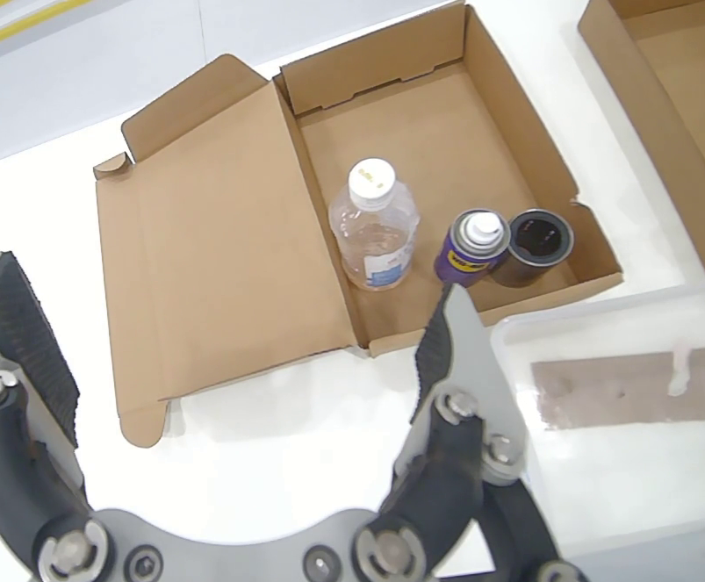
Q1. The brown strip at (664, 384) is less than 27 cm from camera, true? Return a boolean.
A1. False

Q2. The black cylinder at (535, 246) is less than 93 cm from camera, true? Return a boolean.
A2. True

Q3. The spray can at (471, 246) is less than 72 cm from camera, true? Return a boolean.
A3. True

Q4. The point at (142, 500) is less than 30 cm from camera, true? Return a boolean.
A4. False

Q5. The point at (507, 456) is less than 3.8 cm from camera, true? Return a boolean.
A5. False

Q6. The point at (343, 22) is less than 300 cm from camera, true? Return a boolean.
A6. True

